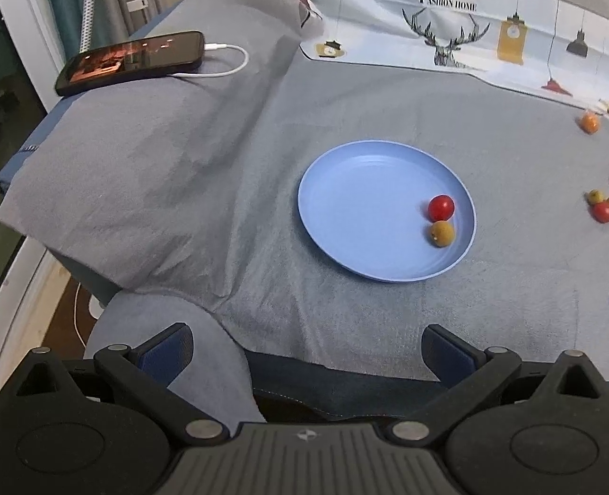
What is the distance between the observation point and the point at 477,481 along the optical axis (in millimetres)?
43

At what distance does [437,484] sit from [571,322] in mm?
382

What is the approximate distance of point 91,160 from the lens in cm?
23.5

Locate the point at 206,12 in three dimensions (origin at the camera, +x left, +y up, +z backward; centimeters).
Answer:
(12.8, 30.3, -36.9)

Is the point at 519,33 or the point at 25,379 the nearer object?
the point at 25,379

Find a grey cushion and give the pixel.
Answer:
(213, 375)

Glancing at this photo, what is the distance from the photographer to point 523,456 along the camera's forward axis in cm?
4.6

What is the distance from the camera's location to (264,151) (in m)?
0.443

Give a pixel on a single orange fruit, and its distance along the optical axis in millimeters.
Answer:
(590, 122), 465 millimeters

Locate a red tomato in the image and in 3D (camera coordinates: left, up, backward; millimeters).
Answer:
(441,207), at (-150, 43, -364)

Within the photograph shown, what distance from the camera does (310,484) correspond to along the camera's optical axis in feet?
0.154

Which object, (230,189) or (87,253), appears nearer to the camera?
(87,253)

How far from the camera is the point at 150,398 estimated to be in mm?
69

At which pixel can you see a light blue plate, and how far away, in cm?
[358, 210], 38.6 cm

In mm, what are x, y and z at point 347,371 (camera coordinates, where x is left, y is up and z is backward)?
(-39, -114, -308)

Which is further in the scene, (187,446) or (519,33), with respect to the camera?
(519,33)

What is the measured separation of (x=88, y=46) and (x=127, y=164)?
559mm

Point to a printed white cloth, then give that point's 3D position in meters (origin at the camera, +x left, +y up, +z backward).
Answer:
(485,35), at (-0.382, 0.447, -0.571)

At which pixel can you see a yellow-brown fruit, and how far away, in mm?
(441, 233), 351 mm

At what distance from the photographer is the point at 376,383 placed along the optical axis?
12.18 inches

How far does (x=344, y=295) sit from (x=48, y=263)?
3.268 feet

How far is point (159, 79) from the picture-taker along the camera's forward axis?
0.957 ft

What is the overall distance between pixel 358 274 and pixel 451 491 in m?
0.292
